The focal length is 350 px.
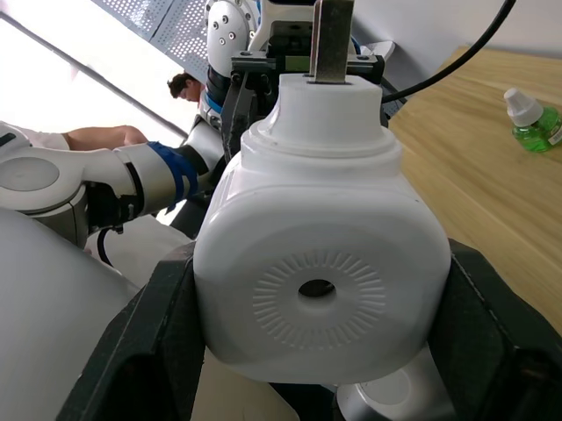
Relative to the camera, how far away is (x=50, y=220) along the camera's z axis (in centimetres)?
23.2

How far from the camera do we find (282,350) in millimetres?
85

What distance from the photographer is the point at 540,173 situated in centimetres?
37.8

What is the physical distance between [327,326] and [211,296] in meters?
0.028

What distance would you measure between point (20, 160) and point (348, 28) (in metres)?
0.268

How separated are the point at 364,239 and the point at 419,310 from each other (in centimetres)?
2.4

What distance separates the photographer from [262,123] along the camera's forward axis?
8.3 cm

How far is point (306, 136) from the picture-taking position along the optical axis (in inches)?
2.79

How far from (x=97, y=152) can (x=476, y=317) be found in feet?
0.979

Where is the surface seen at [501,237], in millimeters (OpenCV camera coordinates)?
(239, 29, 372)

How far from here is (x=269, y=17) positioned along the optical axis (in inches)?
8.00

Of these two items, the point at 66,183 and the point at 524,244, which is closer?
the point at 66,183

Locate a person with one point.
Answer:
(184,86)

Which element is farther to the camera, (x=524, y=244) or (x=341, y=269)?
(x=524, y=244)

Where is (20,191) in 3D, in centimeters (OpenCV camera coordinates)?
(-17.8, -1.3, 23.2)

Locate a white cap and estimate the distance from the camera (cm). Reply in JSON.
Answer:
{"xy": [533, 120], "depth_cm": 36.8}

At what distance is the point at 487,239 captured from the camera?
0.384m

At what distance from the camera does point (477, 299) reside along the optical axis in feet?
0.214

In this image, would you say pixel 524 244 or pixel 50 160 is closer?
pixel 50 160
